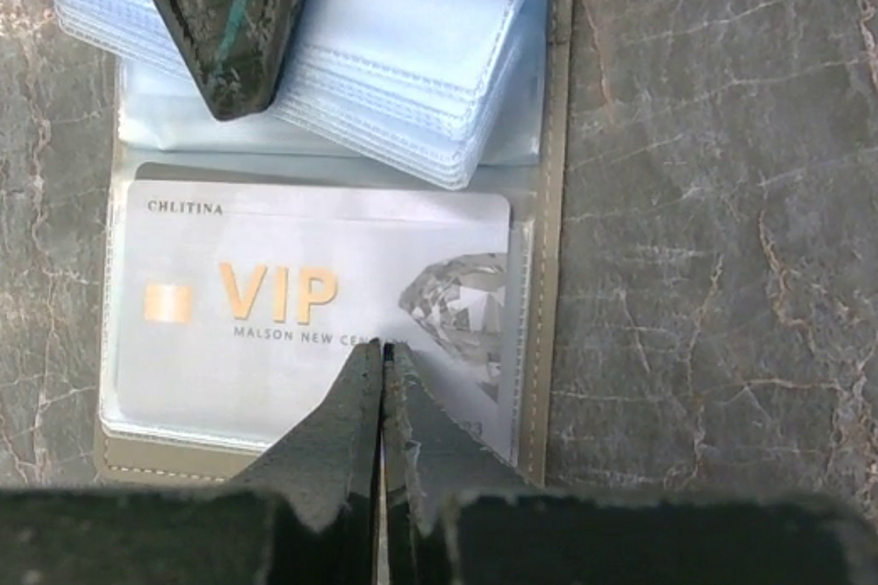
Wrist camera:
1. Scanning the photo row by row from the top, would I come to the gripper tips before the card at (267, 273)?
No.
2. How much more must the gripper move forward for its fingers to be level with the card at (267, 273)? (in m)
The card at (267, 273): 0.021 meters.
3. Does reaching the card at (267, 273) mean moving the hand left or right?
Left.
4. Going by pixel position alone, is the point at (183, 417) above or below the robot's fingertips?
In the picture, the point at (183, 417) is below the robot's fingertips.
